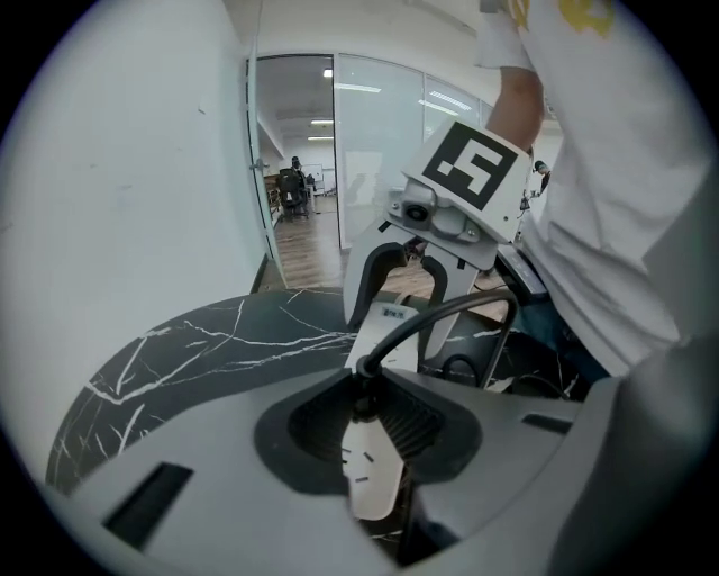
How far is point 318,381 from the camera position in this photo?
0.255ft

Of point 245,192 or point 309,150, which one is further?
point 309,150

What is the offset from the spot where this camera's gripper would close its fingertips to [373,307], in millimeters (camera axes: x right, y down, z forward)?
(6, -33, 59)

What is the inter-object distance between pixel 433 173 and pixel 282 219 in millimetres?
3920

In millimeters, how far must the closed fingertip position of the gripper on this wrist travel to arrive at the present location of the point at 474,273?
106

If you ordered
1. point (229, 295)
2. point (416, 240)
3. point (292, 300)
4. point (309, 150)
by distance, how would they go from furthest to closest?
point (309, 150)
point (229, 295)
point (292, 300)
point (416, 240)

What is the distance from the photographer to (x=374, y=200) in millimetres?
1849

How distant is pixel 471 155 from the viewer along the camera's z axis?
0.084m

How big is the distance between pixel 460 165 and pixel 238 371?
10.00 inches

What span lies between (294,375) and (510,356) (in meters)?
0.233

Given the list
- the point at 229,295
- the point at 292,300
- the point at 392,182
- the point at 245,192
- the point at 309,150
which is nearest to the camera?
the point at 292,300

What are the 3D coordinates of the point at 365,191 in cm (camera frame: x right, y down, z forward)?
(6.5, -109.8, 178.2)

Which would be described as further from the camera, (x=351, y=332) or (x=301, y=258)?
(x=301, y=258)

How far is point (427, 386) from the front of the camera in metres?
0.071

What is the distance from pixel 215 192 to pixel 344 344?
3.868 feet

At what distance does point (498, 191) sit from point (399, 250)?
0.287ft

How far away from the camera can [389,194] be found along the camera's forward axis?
184.0 centimetres

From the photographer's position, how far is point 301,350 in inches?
6.44

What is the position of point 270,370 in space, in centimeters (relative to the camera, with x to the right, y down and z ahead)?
(-8.6, 7.9, 14.2)

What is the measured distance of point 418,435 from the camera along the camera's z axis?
5.8cm

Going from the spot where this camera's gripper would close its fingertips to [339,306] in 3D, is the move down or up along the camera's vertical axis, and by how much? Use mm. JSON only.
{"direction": "up", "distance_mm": 29}

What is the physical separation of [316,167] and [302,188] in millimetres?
867

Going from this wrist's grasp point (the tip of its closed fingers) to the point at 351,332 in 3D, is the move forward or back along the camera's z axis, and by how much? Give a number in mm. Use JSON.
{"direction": "forward", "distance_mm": 75}

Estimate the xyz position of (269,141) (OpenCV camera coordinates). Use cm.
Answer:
(-200.7, -324.8, 277.8)

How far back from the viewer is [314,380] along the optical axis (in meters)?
0.079

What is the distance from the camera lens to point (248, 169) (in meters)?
1.301

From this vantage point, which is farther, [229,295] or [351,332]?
[229,295]
